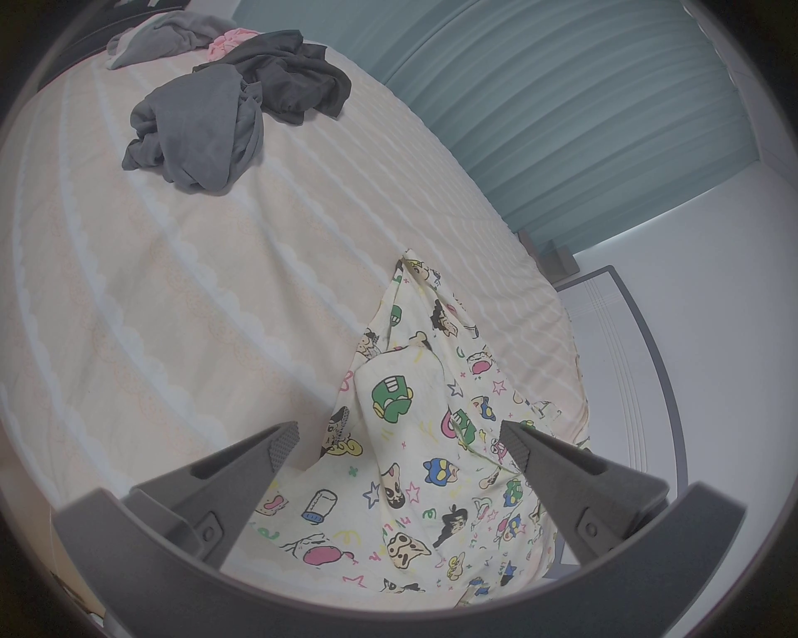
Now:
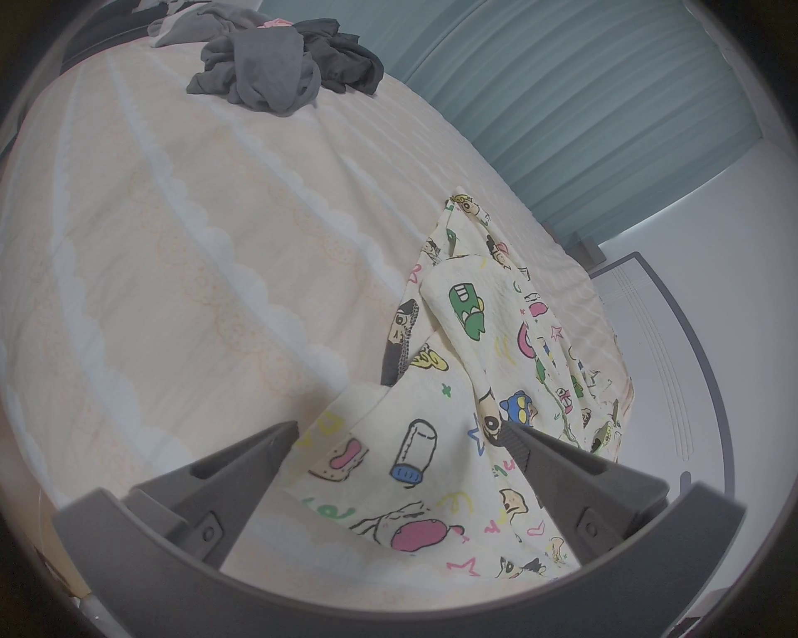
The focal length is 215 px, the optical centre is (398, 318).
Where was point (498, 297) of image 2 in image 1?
[428, 388]
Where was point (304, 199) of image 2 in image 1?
[242, 329]
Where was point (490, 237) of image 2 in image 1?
[438, 301]
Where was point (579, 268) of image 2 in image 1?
[548, 287]
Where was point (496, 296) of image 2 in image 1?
[426, 387]
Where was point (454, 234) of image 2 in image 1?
[399, 308]
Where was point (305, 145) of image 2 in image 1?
[241, 243]
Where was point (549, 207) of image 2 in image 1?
[526, 215]
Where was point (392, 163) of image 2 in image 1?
[338, 232]
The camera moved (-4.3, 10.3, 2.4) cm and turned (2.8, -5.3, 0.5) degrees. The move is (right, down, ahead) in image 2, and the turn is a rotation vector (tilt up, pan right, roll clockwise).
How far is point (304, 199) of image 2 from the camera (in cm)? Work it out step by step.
Match in image 1: (242, 329)
Lens distortion: too large to triangulate
Depth ≈ 13.5 cm
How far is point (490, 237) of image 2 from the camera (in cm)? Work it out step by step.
Match in image 1: (438, 301)
Lens distortion: too large to triangulate
Depth ≈ 27.1 cm
